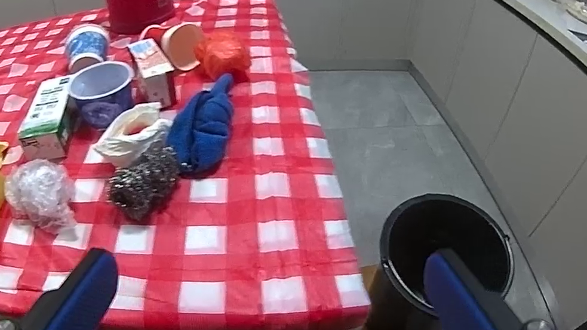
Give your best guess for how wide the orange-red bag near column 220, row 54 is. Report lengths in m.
0.061 m
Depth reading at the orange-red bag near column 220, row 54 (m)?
0.447 m
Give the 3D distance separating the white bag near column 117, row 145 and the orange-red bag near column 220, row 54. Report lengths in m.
0.183 m
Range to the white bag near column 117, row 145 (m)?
0.335 m
